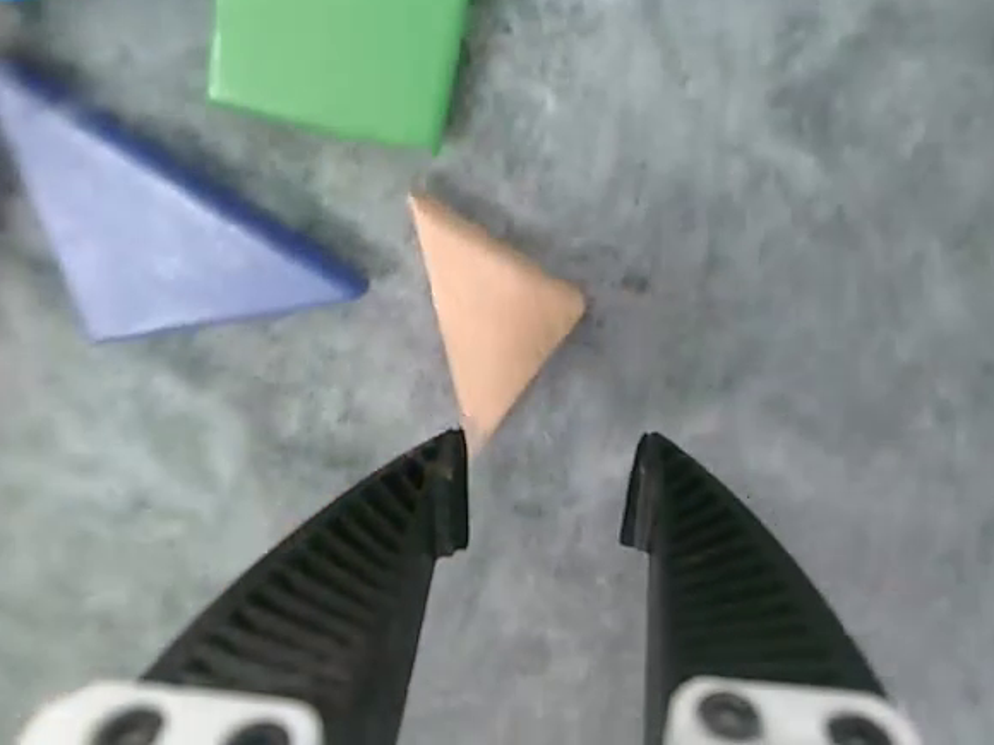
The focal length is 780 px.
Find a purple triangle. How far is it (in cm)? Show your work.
Location: (155, 249)
Endpoints: (86, 323), (184, 165)
Size in pixels = √((184 - 86)² + (323 - 165)²) = 186 px
Physical size ≈ 3.2 cm
Distance from the camera = focal length × physical size / size in pixels = 780 × 3.2 / 186 = 13.4 cm
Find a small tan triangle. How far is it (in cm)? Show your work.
Location: (496, 310)
Endpoints: (439, 326), (581, 293)
Size in pixels = √((581 - 439)² + (326 - 293)²) = 146 px
Physical size ≈ 2.4 cm
Distance from the camera = focal length × physical size / size in pixels = 780 × 2.4 / 146 = 12.8 cm
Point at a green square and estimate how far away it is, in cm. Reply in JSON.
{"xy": [345, 24], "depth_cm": 10.9}
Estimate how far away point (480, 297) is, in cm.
12.7
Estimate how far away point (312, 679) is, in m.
0.078
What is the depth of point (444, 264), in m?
0.125
